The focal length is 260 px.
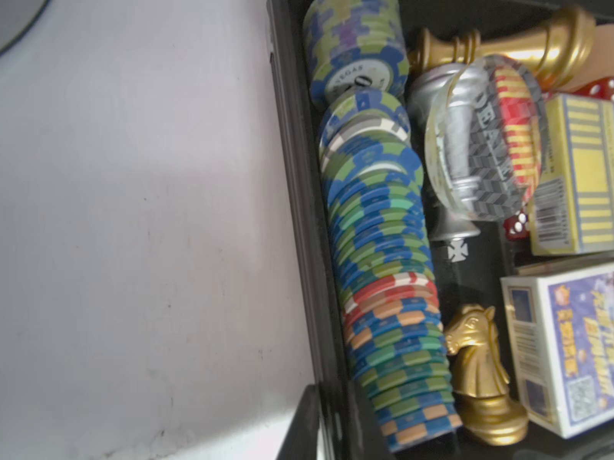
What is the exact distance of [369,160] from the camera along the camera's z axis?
0.107 m

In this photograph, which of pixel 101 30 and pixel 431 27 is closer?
pixel 101 30

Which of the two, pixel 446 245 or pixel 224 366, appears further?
pixel 446 245

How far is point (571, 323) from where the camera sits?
119 mm

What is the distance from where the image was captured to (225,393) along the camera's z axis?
0.101 meters

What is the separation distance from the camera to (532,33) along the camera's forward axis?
142 millimetres

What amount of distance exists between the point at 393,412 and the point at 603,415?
4.41 inches

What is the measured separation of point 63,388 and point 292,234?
0.099m

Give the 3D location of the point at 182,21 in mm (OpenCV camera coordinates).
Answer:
(-56, -89, 120)

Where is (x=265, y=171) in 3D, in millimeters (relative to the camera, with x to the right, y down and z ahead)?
(-19, -25, 119)

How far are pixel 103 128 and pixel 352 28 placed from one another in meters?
0.110

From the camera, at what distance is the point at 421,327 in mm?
96

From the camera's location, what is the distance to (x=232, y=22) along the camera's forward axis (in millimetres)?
126

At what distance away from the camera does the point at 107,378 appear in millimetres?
94

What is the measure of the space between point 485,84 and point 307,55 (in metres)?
0.081

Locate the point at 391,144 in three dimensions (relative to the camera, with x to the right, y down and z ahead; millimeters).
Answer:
(35, -33, 107)

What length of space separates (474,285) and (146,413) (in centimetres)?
16.4

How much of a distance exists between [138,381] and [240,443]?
0.045 m

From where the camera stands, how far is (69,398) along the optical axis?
90 mm

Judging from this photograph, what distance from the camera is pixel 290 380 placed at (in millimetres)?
107

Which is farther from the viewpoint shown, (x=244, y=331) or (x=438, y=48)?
(x=438, y=48)
